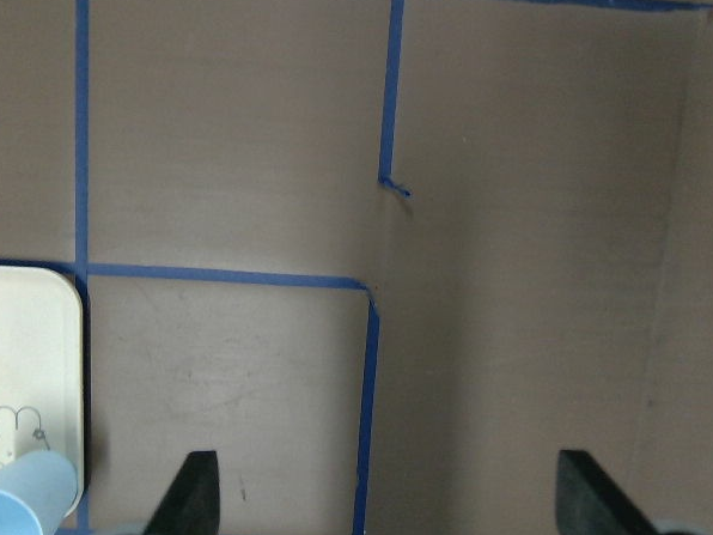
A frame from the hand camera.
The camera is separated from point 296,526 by 19 inches.
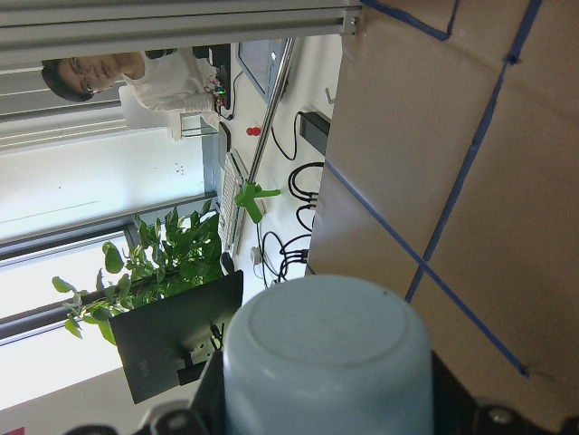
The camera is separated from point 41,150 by 128 inches.
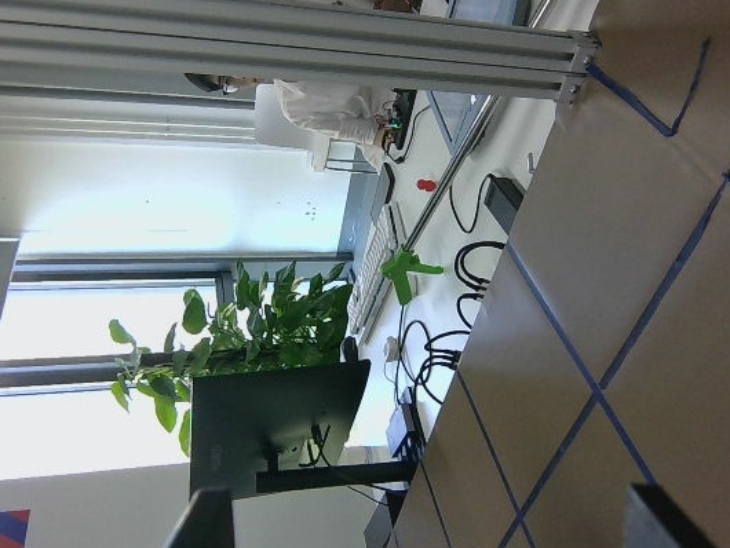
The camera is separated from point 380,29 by 22 inches.
